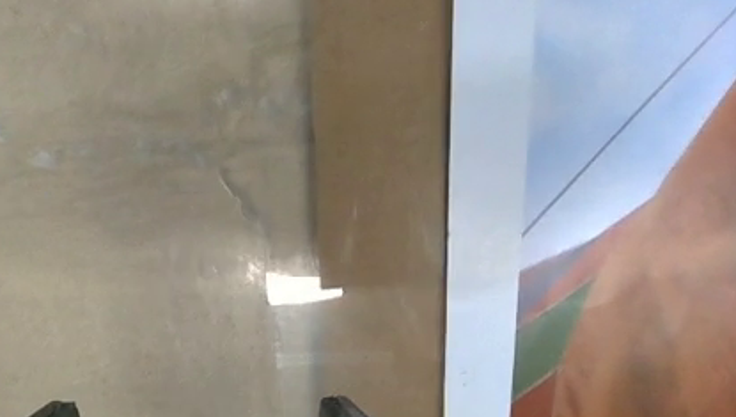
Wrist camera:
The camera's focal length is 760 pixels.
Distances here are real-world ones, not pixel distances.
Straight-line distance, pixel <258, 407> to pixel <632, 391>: 9.2 centimeters.
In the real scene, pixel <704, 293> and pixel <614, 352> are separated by 2.3 centimeters, point to point.
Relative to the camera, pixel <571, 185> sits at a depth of 17.6 centimeters.
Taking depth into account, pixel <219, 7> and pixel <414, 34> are 4.1 centimeters apart.
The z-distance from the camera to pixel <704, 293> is 18.5 centimeters.
